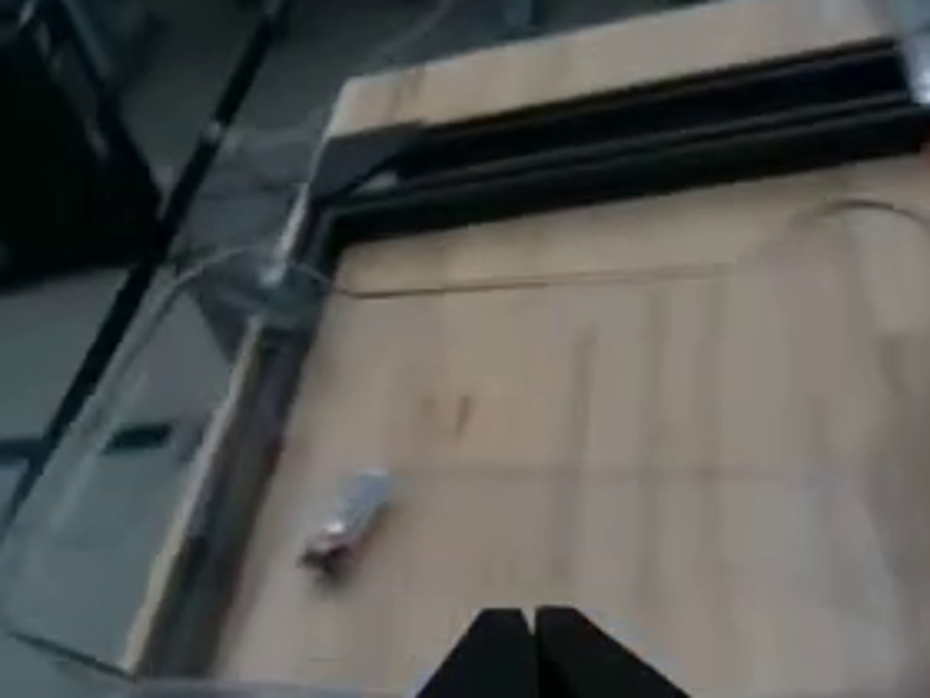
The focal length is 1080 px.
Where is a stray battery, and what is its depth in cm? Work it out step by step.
Position in the image: (367, 493)
Edges: (317, 569), (381, 472)
Size in pixels = √((381 − 317)² + (569 − 472)²) = 116 px
Actual size ≈ 4.8 cm
Depth = focal length × actual size / size in pixels = 1080 × 4.8 / 116 = 44.7 cm
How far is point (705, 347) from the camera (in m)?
0.43
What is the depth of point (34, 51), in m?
2.02
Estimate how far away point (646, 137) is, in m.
0.51
